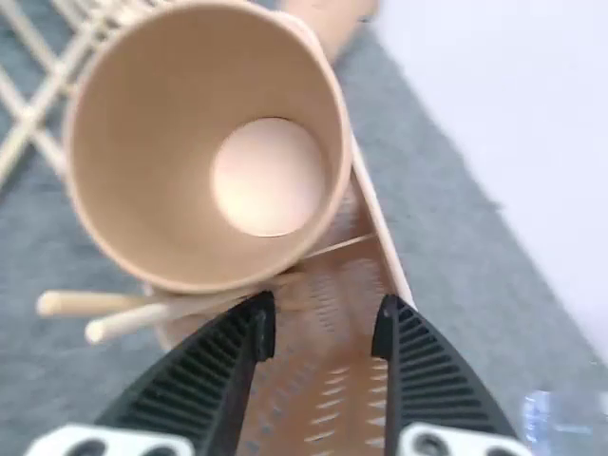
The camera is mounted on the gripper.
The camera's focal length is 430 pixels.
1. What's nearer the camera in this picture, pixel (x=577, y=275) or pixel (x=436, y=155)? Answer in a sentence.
Comparing pixel (x=577, y=275) with pixel (x=436, y=155), the nearer to the camera is pixel (x=436, y=155).
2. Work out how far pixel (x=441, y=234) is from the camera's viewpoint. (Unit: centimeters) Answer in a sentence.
The distance between the camera and pixel (x=441, y=234) comes out to 40.0 centimeters.
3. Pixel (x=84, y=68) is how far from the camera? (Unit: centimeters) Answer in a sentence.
Relative to the camera, pixel (x=84, y=68) sits at a depth of 23.8 centimeters.
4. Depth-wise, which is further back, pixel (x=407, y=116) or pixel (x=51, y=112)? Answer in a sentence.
Comparing pixel (x=407, y=116) with pixel (x=51, y=112), the object at greater depth is pixel (x=407, y=116).
